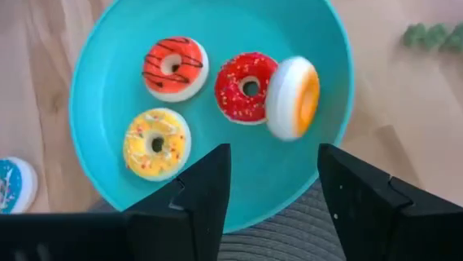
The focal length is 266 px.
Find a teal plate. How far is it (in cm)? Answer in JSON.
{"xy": [110, 16], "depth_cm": 20.3}
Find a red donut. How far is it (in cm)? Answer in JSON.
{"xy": [243, 87], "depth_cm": 18.0}
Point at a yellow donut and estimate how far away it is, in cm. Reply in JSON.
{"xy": [155, 144], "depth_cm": 18.6}
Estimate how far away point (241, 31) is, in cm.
20.2
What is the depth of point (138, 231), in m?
0.04
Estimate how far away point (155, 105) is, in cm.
20.1
